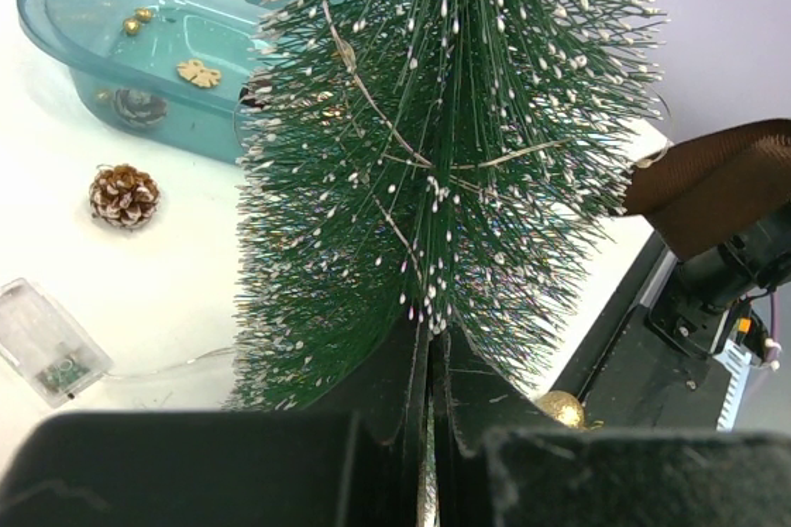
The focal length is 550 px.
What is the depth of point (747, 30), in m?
0.712
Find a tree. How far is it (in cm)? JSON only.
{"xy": [449, 85], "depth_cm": 11.2}
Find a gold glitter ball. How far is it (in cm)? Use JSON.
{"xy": [561, 405], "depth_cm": 41.7}
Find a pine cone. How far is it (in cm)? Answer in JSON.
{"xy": [123, 190], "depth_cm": 37.1}
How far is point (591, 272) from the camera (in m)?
0.556
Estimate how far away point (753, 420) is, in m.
0.517
